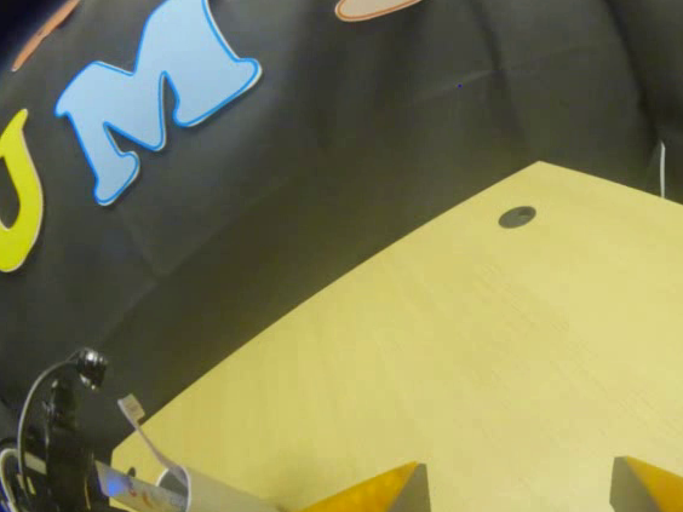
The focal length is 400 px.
Which one is farther, camera-wise: the spot at (290, 239) or the spot at (360, 426)?

Farther: the spot at (290, 239)

Taking depth into account, what's the distance between the spot at (342, 466) and the spot at (337, 30)? No need to be exact.

Looks like 0.66 m.

Let me know whether the spot at (442, 317) is farther from the camera than 0.2 m.

yes

